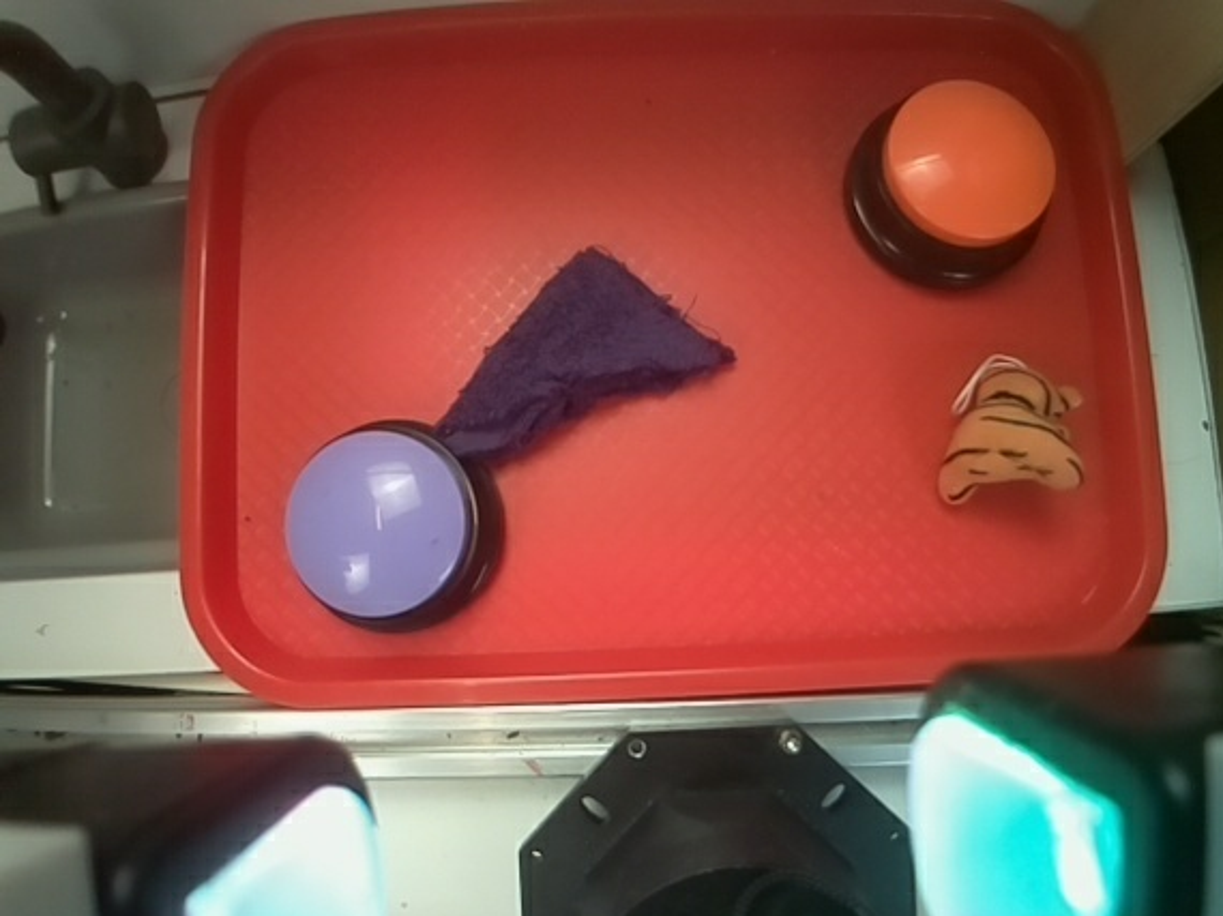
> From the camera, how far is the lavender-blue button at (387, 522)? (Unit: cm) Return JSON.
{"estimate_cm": 26.8}
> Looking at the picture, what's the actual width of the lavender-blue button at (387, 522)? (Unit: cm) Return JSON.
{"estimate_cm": 7.3}
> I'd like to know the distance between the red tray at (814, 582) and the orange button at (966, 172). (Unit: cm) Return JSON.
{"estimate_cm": 17.5}
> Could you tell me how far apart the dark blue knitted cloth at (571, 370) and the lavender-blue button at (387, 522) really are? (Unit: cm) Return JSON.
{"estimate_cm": 9.3}
